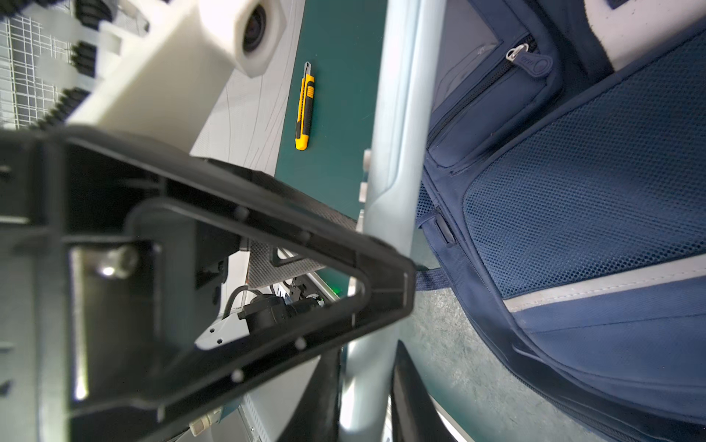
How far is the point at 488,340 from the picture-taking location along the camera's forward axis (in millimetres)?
233

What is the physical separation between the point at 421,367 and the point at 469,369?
0.068 m

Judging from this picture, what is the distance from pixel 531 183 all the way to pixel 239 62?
0.623ft

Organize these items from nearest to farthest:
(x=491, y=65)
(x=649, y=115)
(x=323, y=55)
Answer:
(x=649, y=115) < (x=491, y=65) < (x=323, y=55)

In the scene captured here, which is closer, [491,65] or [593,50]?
[593,50]

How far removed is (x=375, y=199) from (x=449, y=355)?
31.5 cm

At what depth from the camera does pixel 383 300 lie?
6.9 cm

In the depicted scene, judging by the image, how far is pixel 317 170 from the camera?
19.55 inches

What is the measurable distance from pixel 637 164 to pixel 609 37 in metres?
0.078

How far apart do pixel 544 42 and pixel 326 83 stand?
37.7 cm

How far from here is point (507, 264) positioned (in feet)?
0.627

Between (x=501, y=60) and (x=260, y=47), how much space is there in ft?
0.672

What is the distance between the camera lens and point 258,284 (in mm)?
157

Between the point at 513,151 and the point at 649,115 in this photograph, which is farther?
the point at 513,151

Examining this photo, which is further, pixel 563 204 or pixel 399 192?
pixel 563 204

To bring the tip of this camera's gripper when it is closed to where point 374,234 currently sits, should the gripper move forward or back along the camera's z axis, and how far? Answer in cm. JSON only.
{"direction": "back", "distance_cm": 2.3}

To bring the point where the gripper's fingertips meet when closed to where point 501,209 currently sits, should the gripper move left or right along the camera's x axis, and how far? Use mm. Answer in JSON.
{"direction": "right", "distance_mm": 107}

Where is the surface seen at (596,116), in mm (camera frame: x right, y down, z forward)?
(146, -57, 155)

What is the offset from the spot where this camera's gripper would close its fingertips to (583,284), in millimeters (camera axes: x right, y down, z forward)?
(143, -7, 65)

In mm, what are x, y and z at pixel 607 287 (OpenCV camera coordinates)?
(150, 43, 152)

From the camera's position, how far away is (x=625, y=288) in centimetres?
14.7

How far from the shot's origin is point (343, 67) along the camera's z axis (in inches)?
17.52

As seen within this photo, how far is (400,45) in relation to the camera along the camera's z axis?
6.5 cm

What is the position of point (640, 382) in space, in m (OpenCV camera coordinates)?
(0.163, 0.093, 0.145)

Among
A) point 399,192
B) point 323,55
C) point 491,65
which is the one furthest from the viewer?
point 323,55

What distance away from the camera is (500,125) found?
0.670 ft

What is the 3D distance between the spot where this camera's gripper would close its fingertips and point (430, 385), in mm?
302
